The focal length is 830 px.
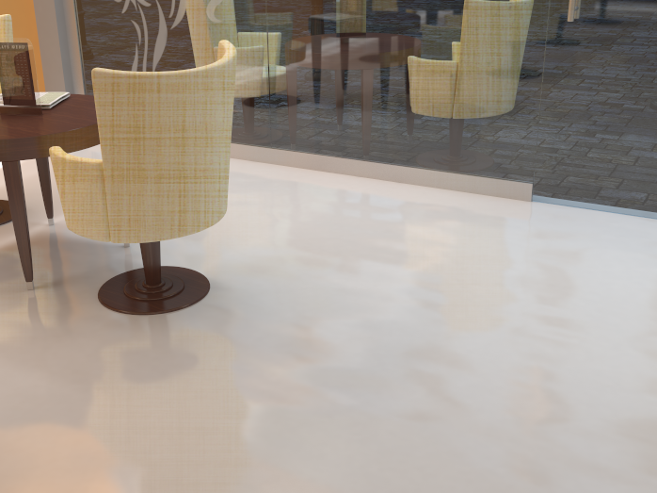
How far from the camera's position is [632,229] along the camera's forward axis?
4163 mm

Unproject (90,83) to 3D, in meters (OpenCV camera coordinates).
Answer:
(-1.67, -1.14, 5.77)

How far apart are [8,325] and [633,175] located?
304cm

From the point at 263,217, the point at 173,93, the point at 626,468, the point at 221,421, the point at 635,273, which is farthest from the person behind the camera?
the point at 263,217

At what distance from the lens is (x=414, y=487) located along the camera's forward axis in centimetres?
235

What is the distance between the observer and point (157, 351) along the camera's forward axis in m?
3.06

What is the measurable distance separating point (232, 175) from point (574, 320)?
2.44 metres

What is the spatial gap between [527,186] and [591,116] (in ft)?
1.62

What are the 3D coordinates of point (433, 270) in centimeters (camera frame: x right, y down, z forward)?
(46, 10, 373)

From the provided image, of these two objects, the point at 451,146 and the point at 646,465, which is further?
the point at 451,146

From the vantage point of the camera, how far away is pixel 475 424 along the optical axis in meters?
2.63

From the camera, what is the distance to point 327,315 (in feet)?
10.9

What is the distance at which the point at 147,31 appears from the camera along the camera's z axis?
5.38 m

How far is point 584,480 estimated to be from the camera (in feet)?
7.82

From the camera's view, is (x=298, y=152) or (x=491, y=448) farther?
(x=298, y=152)

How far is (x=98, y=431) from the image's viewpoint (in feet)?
8.49

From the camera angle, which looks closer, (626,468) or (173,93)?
(626,468)

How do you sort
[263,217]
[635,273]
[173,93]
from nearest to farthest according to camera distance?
1. [173,93]
2. [635,273]
3. [263,217]

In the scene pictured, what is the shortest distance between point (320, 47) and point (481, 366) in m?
2.51

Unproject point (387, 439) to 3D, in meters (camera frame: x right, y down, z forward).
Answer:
(0.18, 0.59, 2.56)

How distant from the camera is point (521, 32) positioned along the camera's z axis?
428 centimetres

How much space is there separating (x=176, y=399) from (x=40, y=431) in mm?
443

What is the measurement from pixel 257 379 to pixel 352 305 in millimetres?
665
